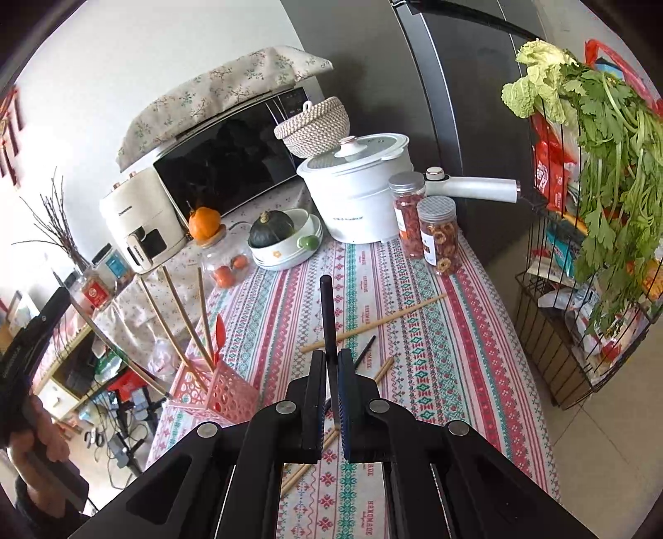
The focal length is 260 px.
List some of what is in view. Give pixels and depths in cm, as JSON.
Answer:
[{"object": "black chopstick", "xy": [327, 319], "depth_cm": 13.4}, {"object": "patterned tablecloth", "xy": [414, 373], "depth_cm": 29.5}, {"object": "white pot", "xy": [356, 187], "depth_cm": 41.4}, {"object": "long wooden chopstick", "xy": [373, 324], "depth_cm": 37.4}, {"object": "squash", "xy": [270, 229], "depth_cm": 51.3}, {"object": "orange", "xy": [223, 277], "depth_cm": 57.8}]

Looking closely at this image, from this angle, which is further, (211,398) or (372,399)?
(211,398)

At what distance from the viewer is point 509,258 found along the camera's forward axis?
73.3 centimetres

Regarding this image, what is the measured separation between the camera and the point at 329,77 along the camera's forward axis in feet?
2.187

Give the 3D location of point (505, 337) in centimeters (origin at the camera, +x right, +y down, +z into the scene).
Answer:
(22.5, 6.0, 27.5)

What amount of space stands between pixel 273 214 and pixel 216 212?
14.1 centimetres

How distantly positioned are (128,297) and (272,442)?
868 mm

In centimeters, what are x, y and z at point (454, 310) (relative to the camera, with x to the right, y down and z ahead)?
(17.6, 2.7, 34.1)

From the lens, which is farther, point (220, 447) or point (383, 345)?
point (383, 345)

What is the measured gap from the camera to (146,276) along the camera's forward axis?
66.5 centimetres

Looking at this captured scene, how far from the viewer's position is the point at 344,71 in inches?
23.01

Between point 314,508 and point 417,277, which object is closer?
point 314,508

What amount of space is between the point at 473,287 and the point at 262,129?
0.616 metres

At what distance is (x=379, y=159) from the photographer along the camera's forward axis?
37.6cm

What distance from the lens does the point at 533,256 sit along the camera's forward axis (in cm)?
39.6

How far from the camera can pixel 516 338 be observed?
27.7 cm

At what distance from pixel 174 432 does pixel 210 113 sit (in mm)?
697

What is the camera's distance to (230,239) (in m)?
0.558
